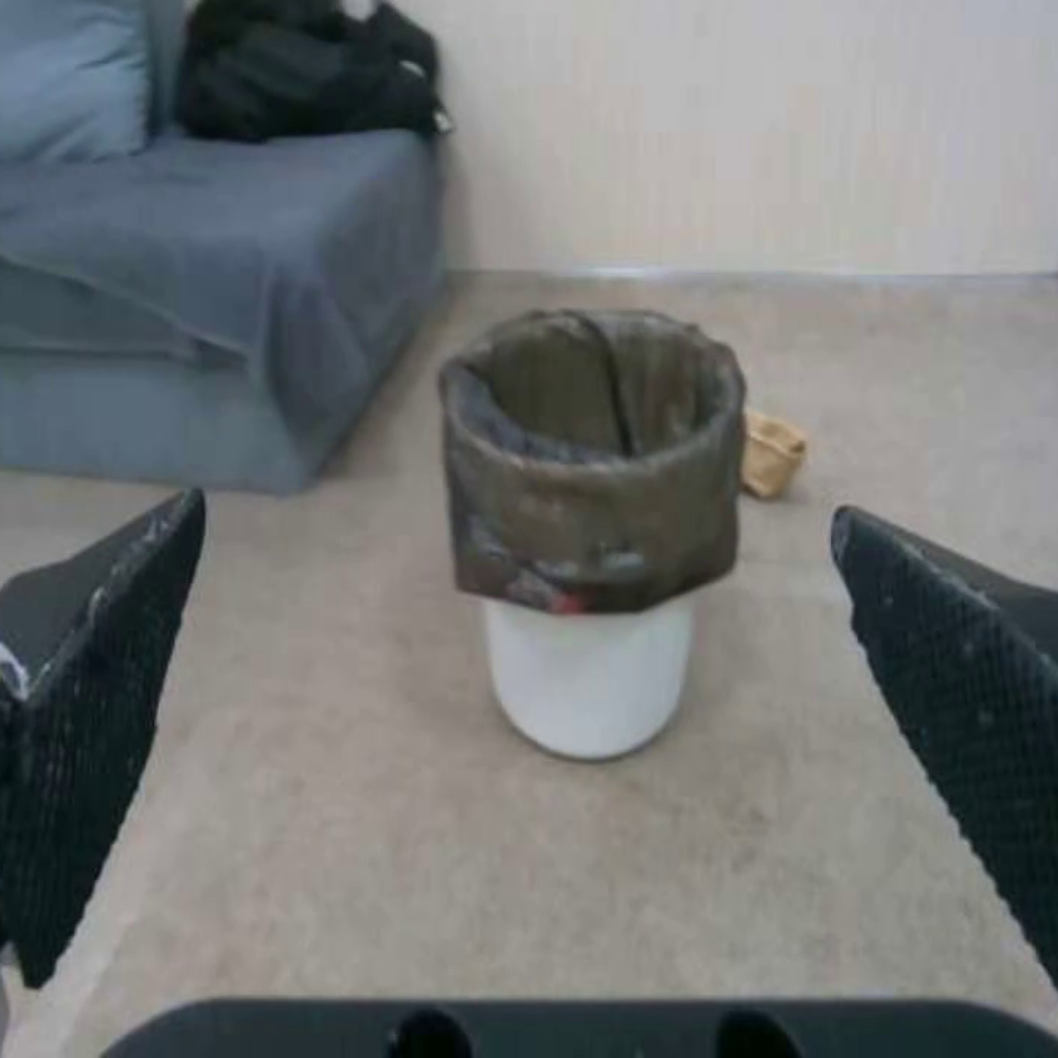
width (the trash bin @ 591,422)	23.9 centimeters.
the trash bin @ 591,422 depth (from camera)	76.5 centimeters.
